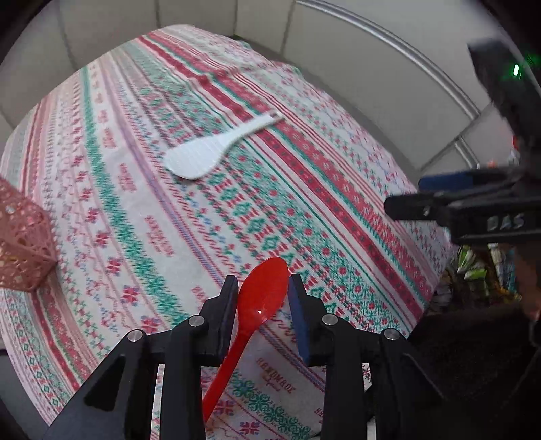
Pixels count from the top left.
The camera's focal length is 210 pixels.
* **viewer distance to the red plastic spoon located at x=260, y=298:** 0.123 m
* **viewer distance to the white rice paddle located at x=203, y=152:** 0.180 m
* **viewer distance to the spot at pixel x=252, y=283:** 0.129 m
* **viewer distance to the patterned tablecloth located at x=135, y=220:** 0.152 m
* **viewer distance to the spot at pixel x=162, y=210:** 0.159 m
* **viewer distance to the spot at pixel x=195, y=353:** 0.063 m
